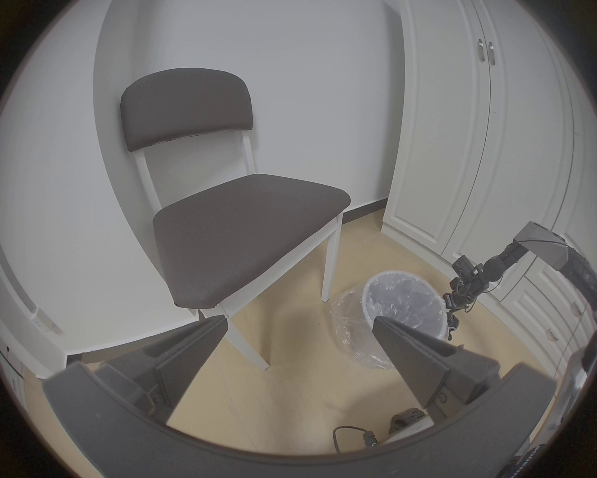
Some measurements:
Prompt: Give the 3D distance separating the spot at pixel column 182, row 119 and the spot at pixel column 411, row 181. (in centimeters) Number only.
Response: 95.2

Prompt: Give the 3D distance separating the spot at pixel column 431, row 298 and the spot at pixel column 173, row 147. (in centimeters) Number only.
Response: 87.9

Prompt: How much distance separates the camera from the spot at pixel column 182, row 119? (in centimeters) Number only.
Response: 29.6

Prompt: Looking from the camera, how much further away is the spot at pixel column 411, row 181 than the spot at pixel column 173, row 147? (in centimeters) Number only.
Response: 29.7

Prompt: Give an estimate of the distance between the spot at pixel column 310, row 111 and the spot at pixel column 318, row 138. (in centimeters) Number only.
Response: 12.9

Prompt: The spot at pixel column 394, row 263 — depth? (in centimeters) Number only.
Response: 76.2

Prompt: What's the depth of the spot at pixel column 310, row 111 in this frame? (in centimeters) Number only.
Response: 57.3

